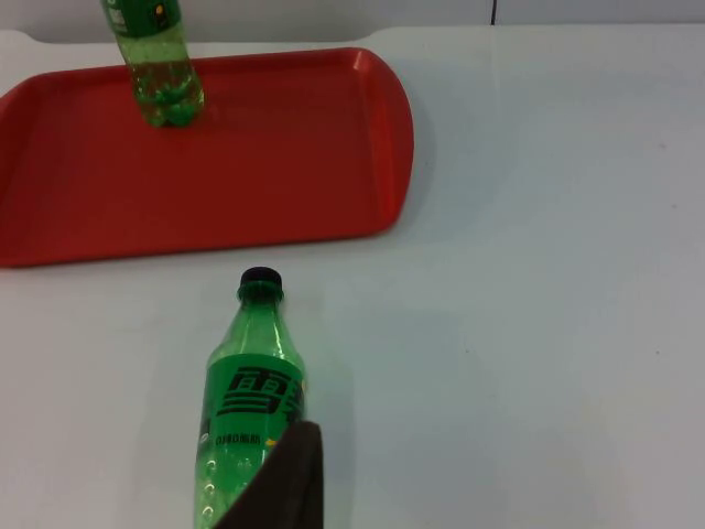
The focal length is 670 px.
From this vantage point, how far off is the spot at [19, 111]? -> Roughly 635 mm from the viewpoint.
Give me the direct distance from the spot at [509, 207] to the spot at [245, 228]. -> 214 mm
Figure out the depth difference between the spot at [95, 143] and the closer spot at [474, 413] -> Around 191 mm deeper.
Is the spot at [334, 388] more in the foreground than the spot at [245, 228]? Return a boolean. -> True
